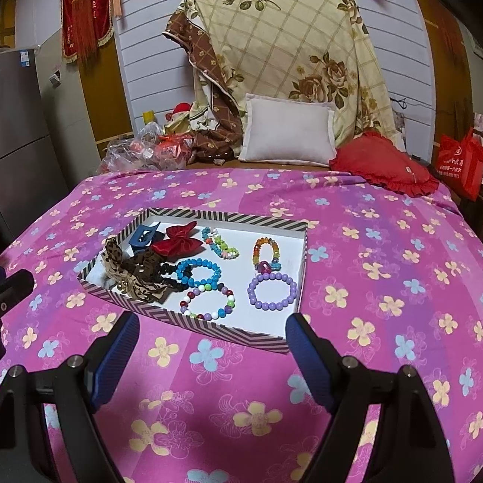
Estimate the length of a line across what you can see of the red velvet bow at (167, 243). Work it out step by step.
Real size ≈ 7.1 cm
Endpoints: (151, 247), (192, 238)
Size in pixels = sqrt((192 - 151)^2 + (247 - 238)^2) = 42 px
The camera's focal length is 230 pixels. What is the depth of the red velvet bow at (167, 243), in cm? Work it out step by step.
Depth = focal length * real size / size in pixels = 230 * 7.1 / 42 = 38.9 cm
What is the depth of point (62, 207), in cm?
67.9
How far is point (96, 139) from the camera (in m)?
1.26
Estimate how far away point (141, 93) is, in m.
1.02
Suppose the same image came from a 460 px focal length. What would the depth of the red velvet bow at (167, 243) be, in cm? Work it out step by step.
Depth = focal length * real size / size in pixels = 460 * 7.1 / 42 = 77.8 cm
